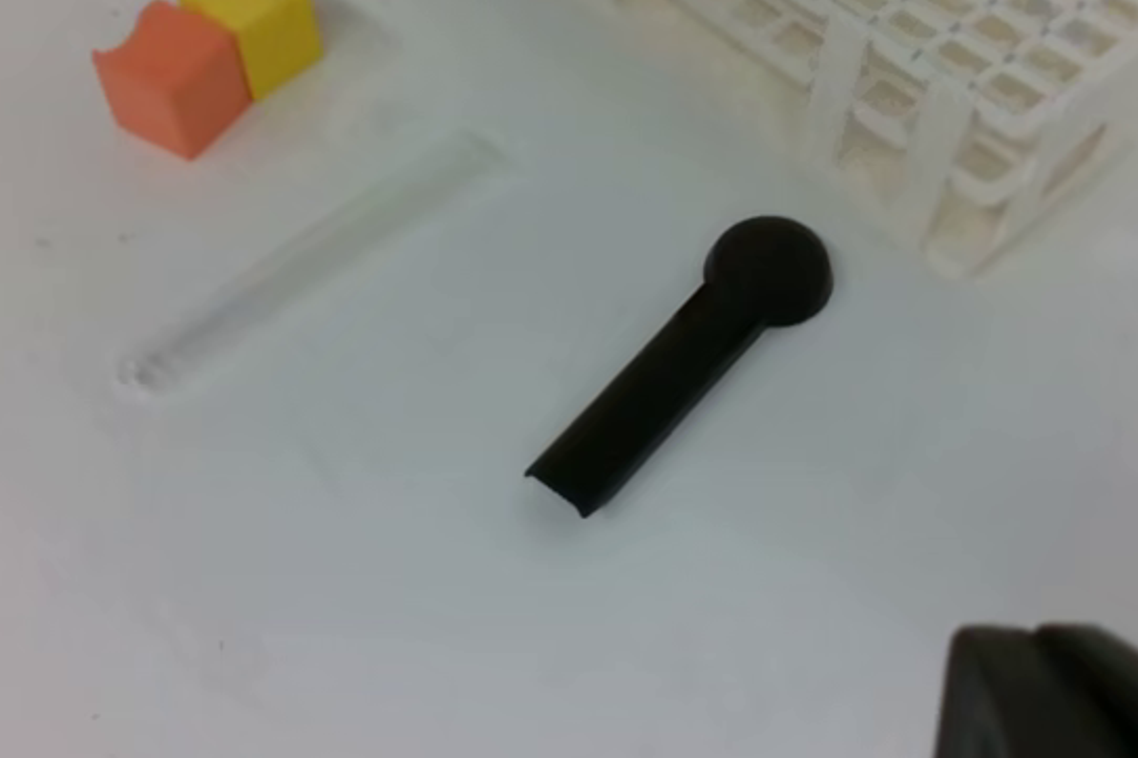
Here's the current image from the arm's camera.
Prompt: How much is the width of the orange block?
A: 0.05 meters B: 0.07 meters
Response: A

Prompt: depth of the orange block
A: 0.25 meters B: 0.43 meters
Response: B

